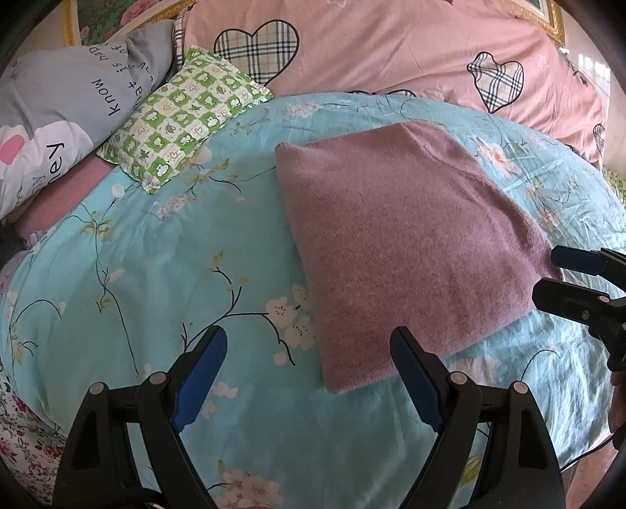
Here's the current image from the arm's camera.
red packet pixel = Not in frame
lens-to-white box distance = No white box visible
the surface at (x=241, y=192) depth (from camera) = 31.2 cm
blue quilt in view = YES
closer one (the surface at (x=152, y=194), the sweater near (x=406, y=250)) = The sweater near (x=406, y=250)
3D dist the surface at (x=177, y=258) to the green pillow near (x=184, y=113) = 34.3 cm
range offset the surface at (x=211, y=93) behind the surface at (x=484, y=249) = 24.6 cm
